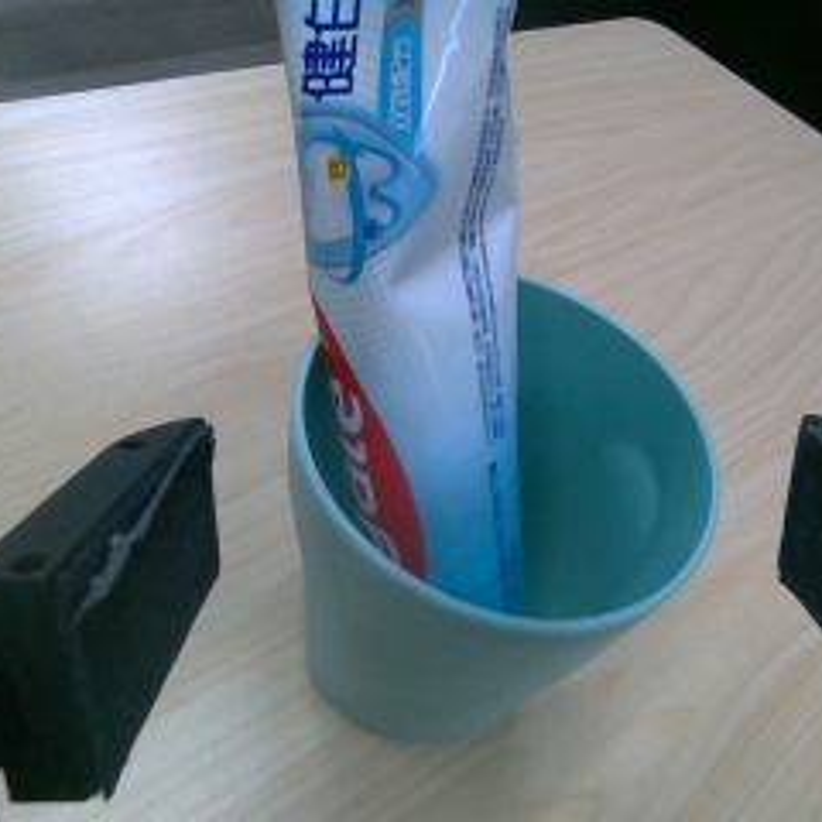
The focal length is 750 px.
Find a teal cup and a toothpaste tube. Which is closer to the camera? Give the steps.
Teal cup: pixel (426, 662), depth ~ 14.2 cm
Toothpaste tube: pixel (395, 59), depth ~ 11.9 cm
Compare the depths: 11.9 < 14.2
Closer to the camera: toothpaste tube
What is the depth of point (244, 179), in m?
0.334
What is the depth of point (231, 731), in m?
0.194
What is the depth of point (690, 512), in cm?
15.2
